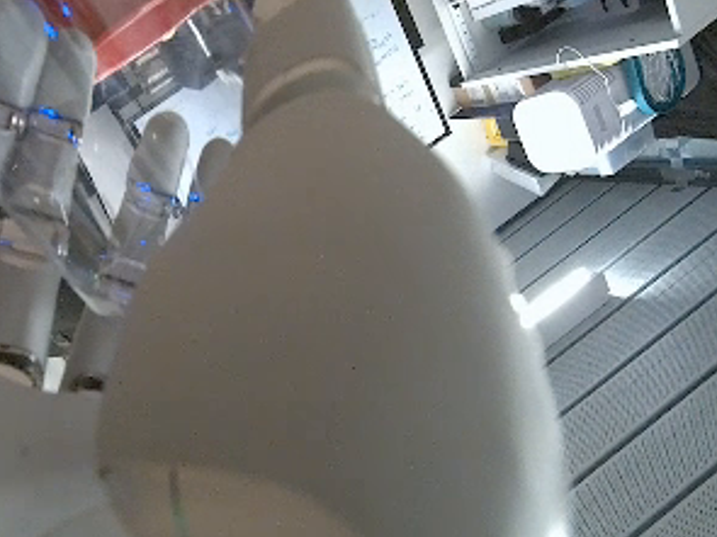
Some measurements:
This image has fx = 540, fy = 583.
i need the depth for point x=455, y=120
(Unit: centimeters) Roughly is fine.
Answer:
Around 282 centimeters.
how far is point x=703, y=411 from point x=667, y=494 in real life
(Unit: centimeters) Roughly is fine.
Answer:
I get 29 centimeters.
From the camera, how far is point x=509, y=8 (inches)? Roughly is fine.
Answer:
Depth: 96 inches.
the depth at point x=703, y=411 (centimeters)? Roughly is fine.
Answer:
Around 188 centimeters.
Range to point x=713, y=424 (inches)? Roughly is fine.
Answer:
Roughly 73 inches.
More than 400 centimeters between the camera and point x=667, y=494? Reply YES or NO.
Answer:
NO
